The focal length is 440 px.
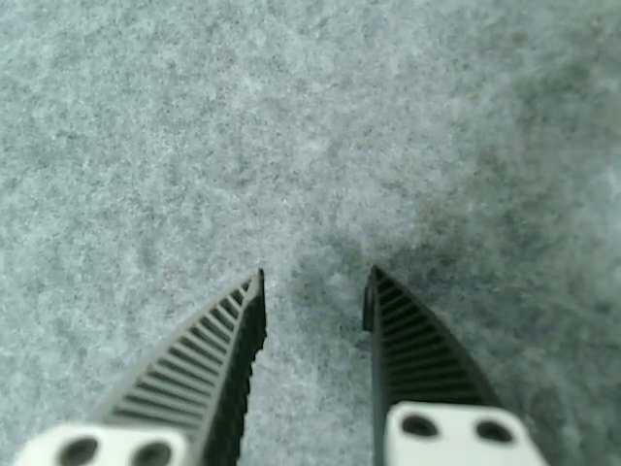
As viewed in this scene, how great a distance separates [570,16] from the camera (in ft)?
0.439

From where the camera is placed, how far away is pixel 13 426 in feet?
0.534

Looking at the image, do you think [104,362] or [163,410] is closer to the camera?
[163,410]

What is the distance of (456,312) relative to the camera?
132 millimetres

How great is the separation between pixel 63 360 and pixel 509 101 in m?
0.177

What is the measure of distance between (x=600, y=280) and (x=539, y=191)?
0.030 metres

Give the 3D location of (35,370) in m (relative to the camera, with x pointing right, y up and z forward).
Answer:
(-0.102, -0.050, 0.163)

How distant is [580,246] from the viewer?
127 mm

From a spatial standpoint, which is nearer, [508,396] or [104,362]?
[508,396]

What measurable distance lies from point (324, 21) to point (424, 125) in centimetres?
5.2

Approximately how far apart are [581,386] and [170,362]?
0.367 ft

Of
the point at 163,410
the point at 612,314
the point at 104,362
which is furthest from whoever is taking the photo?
the point at 104,362

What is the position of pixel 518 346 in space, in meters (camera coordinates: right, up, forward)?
(0.061, -0.032, 0.128)

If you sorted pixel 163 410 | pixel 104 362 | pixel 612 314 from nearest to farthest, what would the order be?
pixel 163 410, pixel 612 314, pixel 104 362

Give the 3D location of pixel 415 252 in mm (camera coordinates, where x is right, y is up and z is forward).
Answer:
(33, -6, 136)

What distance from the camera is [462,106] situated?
13.8cm

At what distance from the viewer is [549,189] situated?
0.427ft

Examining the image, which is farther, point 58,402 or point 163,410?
point 58,402

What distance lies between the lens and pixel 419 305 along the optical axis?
0.110 meters

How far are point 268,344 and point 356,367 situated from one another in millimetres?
30

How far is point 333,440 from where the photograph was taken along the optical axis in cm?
13.8

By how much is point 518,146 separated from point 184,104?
0.378 ft

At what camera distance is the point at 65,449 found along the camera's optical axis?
68 mm
